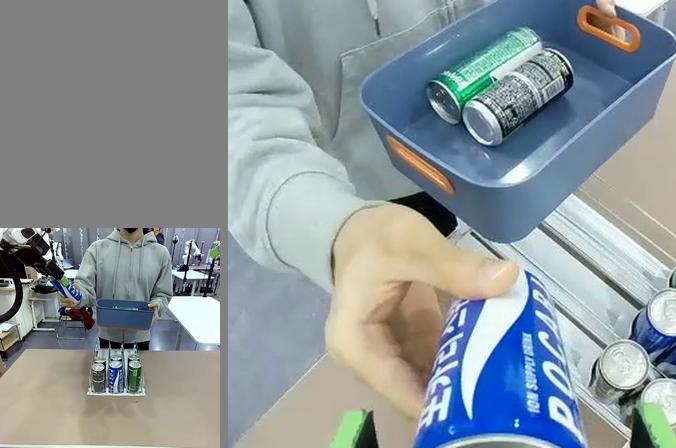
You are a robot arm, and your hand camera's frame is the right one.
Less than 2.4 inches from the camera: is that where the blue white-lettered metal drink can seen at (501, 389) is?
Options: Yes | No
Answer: No
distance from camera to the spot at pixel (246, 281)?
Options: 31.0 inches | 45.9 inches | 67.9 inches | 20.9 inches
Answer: 67.9 inches
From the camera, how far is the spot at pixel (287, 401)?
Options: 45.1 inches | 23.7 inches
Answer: 23.7 inches
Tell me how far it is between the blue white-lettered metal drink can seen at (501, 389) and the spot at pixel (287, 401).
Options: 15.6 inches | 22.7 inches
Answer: 22.7 inches
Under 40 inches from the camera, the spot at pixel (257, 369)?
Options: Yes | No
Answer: No
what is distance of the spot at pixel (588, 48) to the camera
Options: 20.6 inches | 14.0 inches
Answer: 20.6 inches
